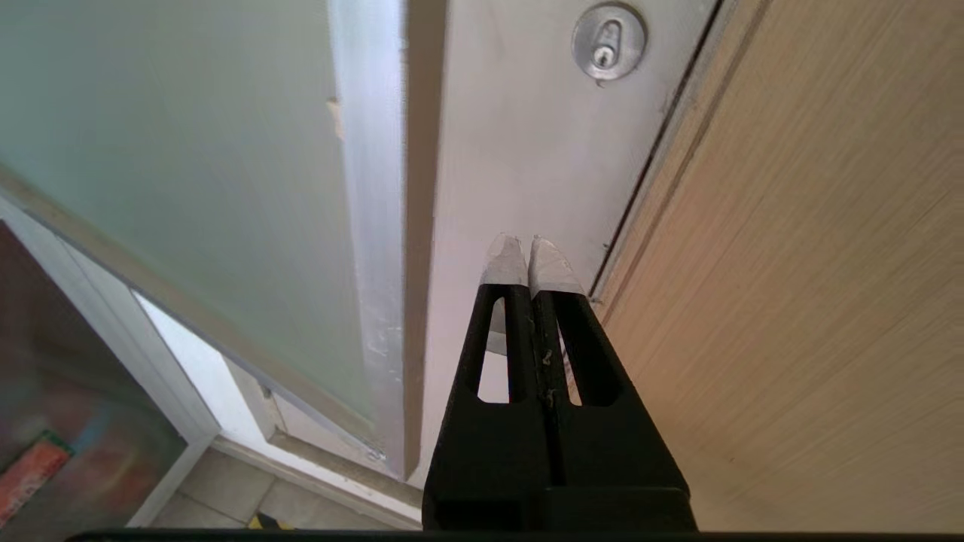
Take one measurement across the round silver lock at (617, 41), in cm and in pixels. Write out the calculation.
Actual size ~ 4.9 cm
Endpoints: (572, 41), (645, 41)
Apparent size = 645 - 572 = 73 px
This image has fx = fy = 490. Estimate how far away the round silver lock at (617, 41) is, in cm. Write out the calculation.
Depth = focal length * actual size / apparent size = 490 * 4.9 / 73 = 32.9 cm
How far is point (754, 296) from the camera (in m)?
0.236
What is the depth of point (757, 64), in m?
0.174
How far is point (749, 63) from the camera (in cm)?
17.5
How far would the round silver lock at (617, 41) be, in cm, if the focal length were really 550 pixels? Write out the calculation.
Depth = focal length * actual size / apparent size = 550 * 4.9 / 73 = 36.9 cm
